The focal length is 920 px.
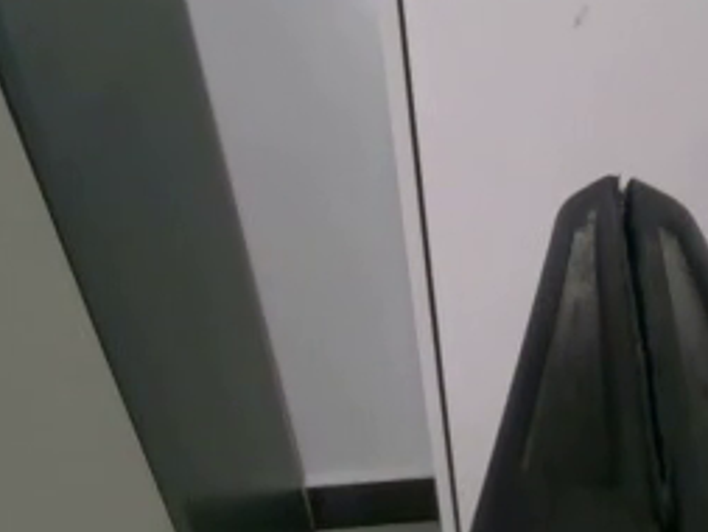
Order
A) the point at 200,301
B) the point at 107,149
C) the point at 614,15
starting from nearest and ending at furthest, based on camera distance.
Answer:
the point at 614,15 → the point at 107,149 → the point at 200,301

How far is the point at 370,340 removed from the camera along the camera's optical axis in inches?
35.69

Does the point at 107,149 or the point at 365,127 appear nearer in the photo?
the point at 107,149

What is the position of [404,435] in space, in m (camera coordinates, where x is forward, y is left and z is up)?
(0.987, -0.053, -0.175)

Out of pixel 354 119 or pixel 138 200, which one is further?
pixel 354 119

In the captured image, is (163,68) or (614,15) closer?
(614,15)

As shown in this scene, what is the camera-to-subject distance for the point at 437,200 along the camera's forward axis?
0.48 m

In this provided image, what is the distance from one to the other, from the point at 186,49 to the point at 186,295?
17.5 cm

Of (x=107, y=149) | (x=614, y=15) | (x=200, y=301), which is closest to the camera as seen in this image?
(x=614, y=15)

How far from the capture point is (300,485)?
1.00 m

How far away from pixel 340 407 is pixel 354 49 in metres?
0.39

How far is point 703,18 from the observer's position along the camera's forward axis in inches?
16.30

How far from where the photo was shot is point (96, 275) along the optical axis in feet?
1.76

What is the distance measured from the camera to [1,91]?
46.4cm

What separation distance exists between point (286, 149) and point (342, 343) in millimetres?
214

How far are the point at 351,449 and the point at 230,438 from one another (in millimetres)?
249

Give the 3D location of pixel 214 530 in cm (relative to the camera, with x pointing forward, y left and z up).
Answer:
(72.5, 9.8, -19.3)

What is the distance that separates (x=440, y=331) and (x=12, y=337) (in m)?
0.23

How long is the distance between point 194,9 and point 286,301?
0.28 m

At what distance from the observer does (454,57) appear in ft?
1.43

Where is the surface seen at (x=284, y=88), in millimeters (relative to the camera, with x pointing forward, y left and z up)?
(750, 52, 137)

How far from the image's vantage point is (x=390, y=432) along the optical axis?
98.5 cm

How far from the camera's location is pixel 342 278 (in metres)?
0.86
